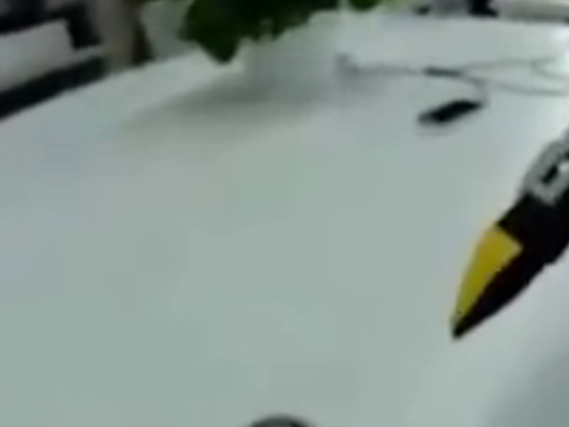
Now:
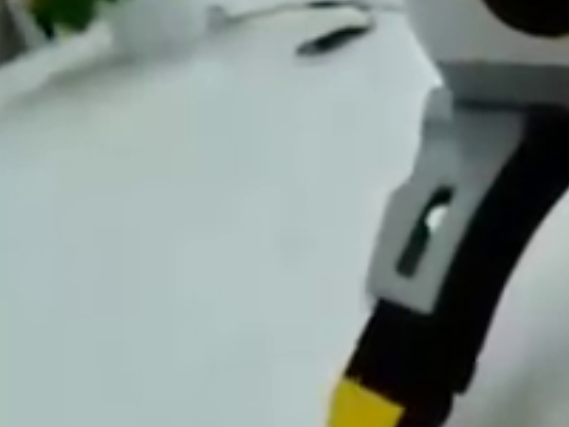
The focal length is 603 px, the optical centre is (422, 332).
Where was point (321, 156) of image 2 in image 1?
[444, 218]
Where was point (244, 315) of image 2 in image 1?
[391, 327]
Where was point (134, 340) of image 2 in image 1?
[308, 332]
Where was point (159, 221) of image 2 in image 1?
[318, 249]
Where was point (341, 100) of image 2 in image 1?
[458, 171]
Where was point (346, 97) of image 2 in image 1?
[462, 169]
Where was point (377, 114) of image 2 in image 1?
[488, 188]
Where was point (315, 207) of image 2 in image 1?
[441, 258]
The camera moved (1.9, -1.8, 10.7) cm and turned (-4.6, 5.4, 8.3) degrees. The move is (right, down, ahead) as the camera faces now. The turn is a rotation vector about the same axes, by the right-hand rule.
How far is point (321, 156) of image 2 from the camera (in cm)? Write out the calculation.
Same point in image 1: (444, 218)
Lens distortion: too large to triangulate
Depth ≈ 35.0 cm
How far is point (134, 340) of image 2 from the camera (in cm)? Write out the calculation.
Same point in image 1: (308, 332)
Lens distortion: too large to triangulate
Depth ≈ 22.6 cm
